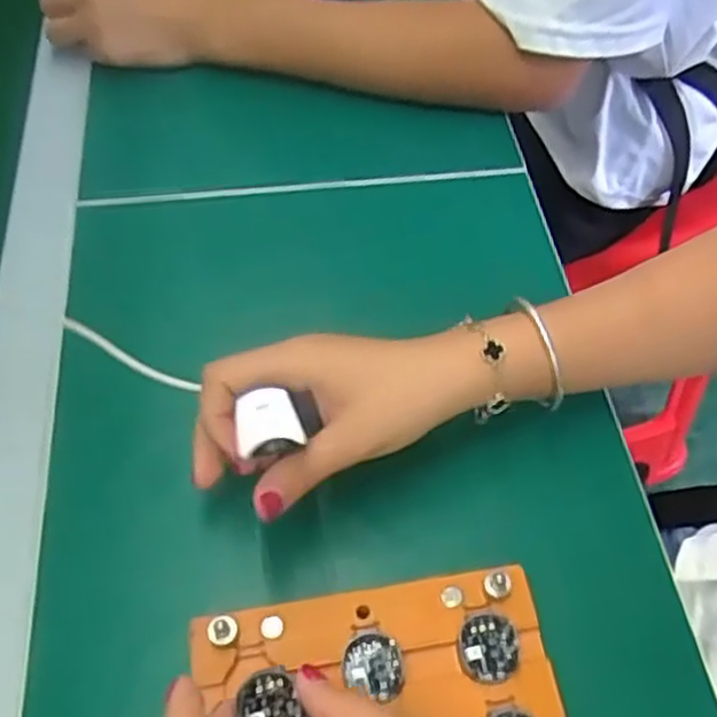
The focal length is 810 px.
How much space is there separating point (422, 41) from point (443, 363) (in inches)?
11.13

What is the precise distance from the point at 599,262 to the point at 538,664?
0.567 metres

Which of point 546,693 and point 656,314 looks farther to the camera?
point 656,314

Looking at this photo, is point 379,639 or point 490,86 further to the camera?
point 490,86

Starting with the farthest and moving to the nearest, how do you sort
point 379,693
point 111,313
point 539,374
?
point 111,313
point 539,374
point 379,693

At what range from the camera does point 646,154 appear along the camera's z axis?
0.684 metres

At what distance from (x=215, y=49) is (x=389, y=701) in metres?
0.444

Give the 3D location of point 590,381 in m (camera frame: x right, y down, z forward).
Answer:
(0.114, 0.011, 0.391)

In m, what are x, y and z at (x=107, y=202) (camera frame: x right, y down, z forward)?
(-0.160, -0.099, 0.519)

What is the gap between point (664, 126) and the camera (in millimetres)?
674

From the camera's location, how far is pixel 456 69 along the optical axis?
55.3 cm

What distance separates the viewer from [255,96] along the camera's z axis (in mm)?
574

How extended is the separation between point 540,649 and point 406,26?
15.96 inches

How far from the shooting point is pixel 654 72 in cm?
65.0

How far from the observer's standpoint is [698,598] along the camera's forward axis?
408 mm

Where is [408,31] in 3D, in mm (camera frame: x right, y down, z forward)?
(34, -221, 545)

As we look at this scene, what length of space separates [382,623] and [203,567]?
9.3 centimetres

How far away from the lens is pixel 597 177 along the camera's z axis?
690 mm

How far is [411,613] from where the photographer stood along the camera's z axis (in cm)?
35.5

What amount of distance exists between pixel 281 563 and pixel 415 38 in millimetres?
361

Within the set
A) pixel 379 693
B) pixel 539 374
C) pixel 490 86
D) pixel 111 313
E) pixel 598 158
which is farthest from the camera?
pixel 598 158

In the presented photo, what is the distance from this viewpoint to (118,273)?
1.662ft

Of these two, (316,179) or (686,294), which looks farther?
(316,179)
